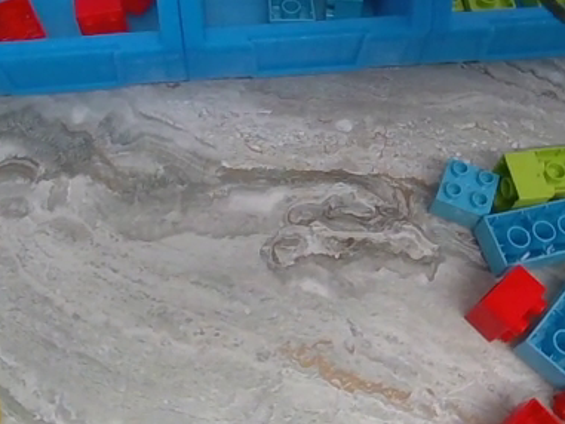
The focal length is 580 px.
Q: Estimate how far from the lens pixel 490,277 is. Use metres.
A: 0.343 m
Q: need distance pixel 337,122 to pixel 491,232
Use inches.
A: 4.8 in
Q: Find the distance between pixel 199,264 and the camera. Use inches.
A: 13.4 in
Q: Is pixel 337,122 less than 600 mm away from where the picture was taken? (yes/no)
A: Yes
